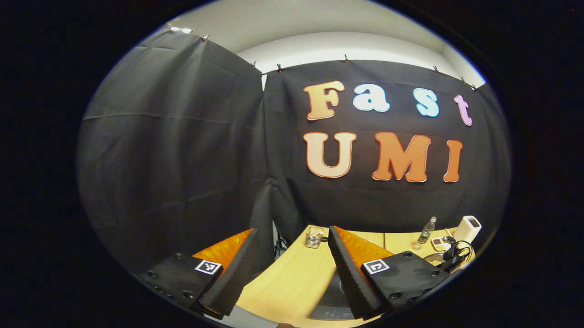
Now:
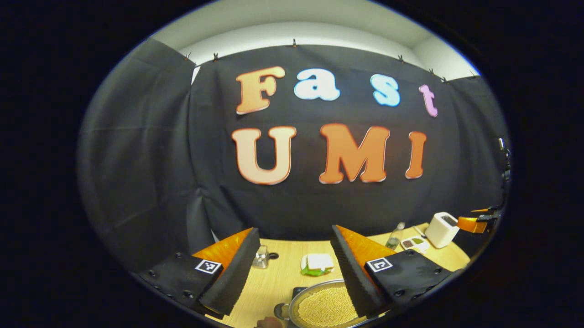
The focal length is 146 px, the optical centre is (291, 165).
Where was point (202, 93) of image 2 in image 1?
[274, 100]
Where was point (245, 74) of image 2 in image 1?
[311, 86]
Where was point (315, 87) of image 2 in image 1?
[369, 100]
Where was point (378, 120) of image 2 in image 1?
[421, 129]
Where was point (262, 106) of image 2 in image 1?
[329, 115]
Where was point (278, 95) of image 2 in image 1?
[341, 106]
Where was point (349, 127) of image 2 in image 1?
[397, 135]
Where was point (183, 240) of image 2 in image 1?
[247, 220]
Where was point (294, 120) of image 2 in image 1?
[353, 128]
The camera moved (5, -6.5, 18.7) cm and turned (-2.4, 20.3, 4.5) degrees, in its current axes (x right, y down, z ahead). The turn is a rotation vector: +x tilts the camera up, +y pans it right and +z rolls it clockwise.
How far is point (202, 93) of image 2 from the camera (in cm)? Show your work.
In image 1: (274, 100)
Lens distortion: too large to triangulate
Depth by eye: about 70.1 cm
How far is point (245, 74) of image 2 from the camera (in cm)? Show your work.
In image 1: (311, 86)
Lens distortion: too large to triangulate
Depth by eye: about 66.0 cm
